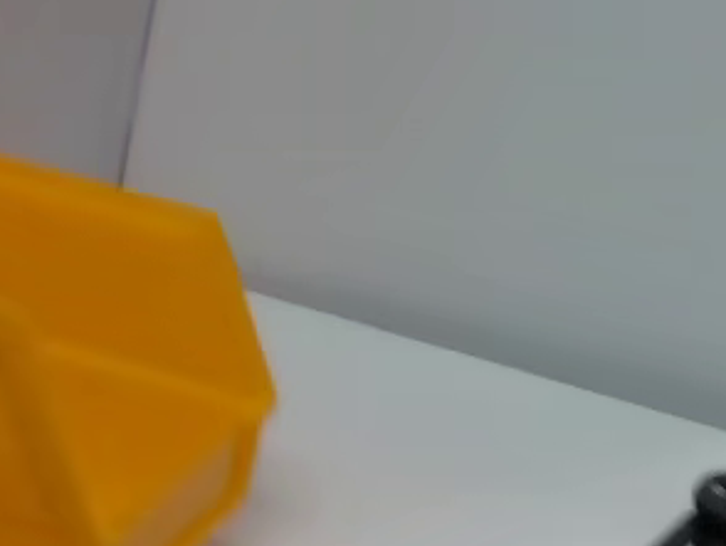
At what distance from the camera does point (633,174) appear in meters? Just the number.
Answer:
0.798
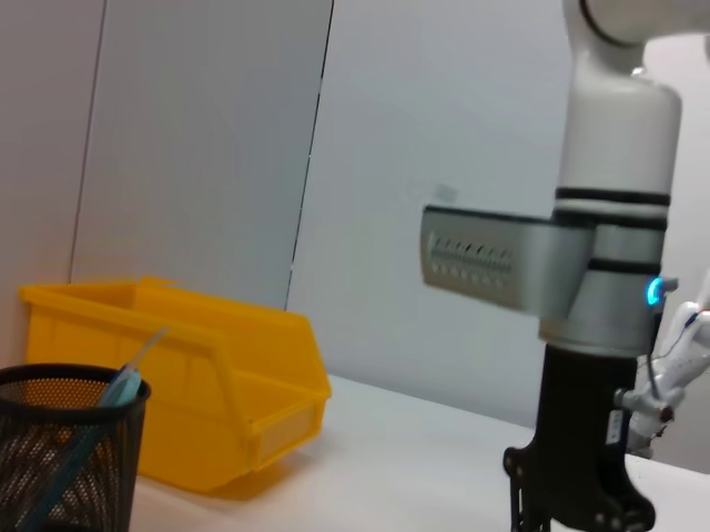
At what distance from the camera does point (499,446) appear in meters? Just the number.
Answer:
0.699
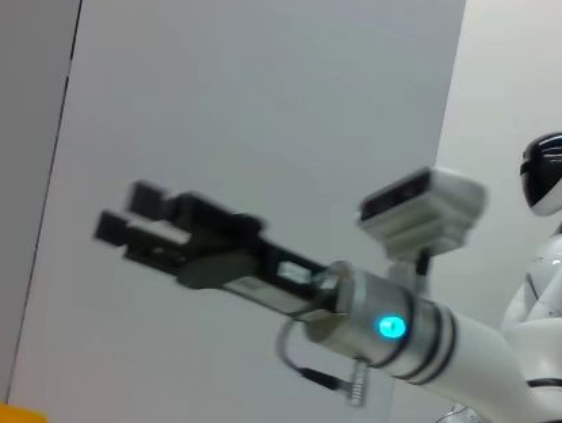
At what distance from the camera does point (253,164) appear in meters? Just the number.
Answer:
0.832
